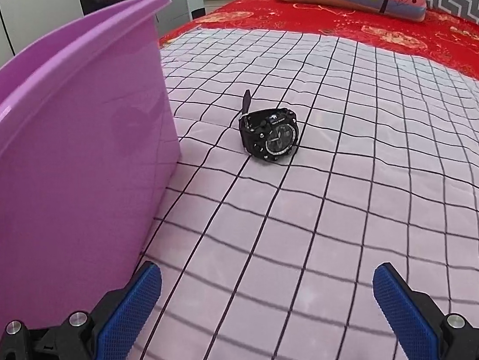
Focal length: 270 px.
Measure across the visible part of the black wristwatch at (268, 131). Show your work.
True size ≈ 7.6 cm
Opposite edges: (239, 118), (297, 145)
Size in pixels = sqrt((297 - 239)^2 + (145 - 118)^2) = 64 px
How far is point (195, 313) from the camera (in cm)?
18.7
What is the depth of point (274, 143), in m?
0.288
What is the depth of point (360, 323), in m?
0.183
